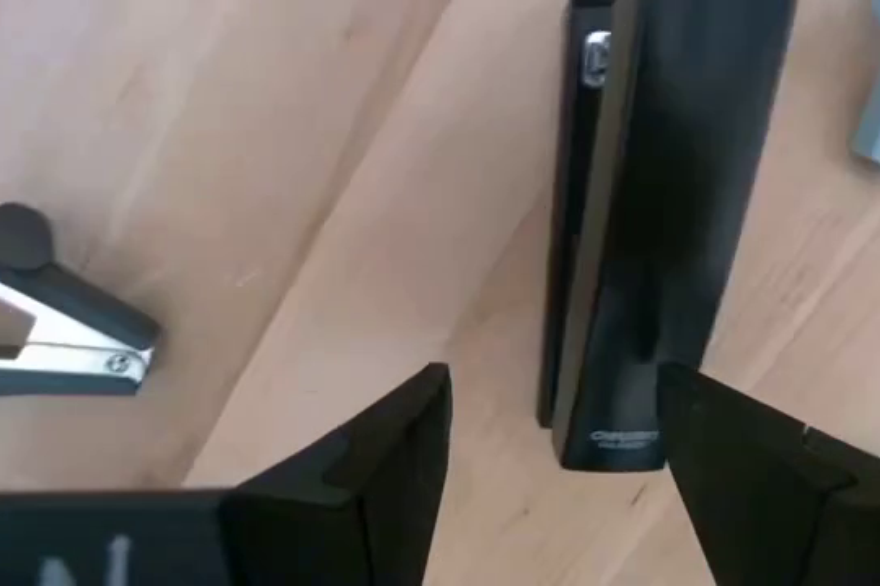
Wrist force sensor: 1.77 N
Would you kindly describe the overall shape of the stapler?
Long and narrow

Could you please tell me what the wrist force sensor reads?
1.77 N

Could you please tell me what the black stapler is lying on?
The black stapler is lying on a light wooden surface.

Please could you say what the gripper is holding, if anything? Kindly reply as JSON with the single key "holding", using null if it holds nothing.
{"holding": null}

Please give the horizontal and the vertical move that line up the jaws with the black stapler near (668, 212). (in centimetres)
right by 2.0 cm; up by 3.7 cm

